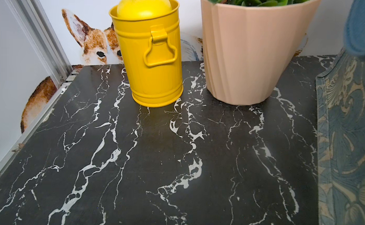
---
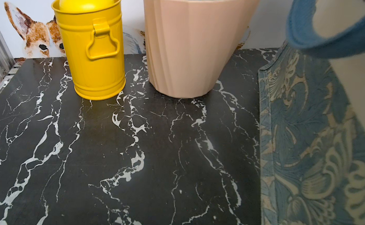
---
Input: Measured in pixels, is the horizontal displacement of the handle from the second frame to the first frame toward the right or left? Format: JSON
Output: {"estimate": "right"}
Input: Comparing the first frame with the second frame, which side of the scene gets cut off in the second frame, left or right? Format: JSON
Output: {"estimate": "left"}
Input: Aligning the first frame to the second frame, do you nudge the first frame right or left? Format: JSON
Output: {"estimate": "left"}
